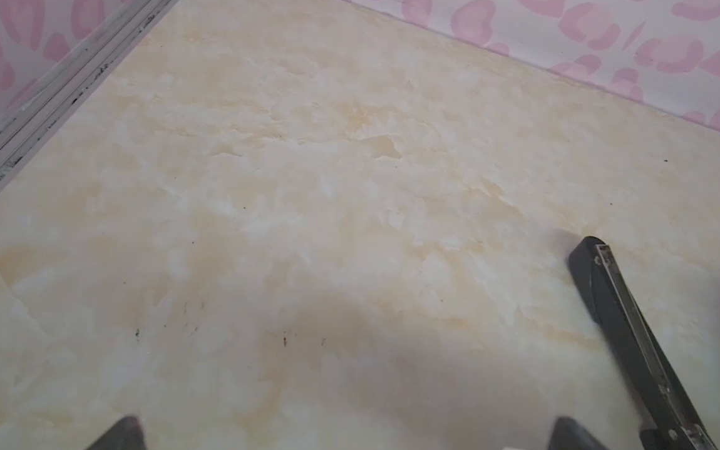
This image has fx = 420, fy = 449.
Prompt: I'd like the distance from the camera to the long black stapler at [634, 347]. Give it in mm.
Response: Roughly 324 millimetres from the viewpoint.

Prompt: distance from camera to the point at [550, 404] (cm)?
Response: Roughly 31.3 centimetres.

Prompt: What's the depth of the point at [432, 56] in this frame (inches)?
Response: Roughly 20.1 inches from the viewpoint.

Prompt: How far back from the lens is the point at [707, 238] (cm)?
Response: Estimated at 44.9 centimetres.

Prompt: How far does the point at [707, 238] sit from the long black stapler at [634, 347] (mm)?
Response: About 211 millimetres, straight-line.

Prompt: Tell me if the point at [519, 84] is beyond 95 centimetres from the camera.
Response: no

